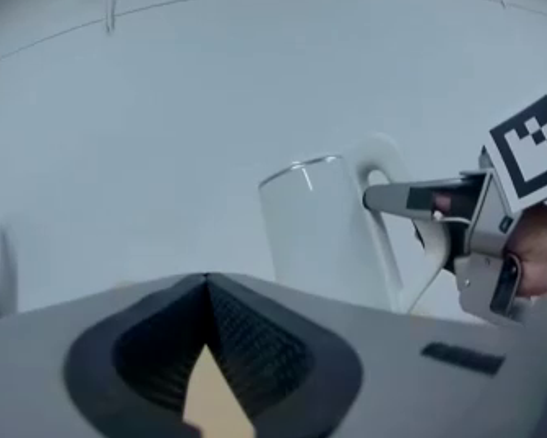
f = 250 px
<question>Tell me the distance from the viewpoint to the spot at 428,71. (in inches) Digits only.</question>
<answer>39</answer>
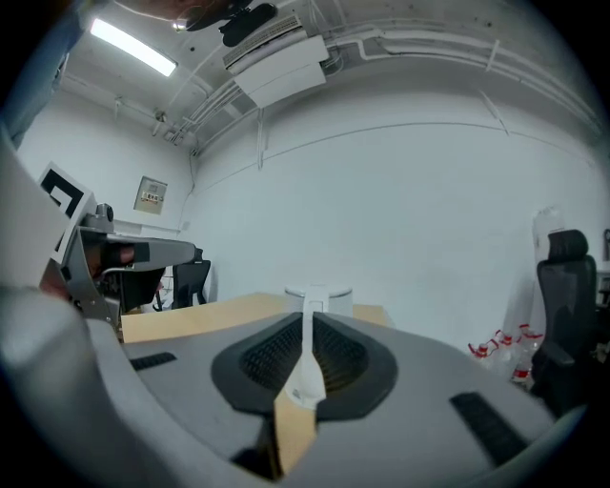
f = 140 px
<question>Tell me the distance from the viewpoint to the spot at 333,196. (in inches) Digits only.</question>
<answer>40</answer>
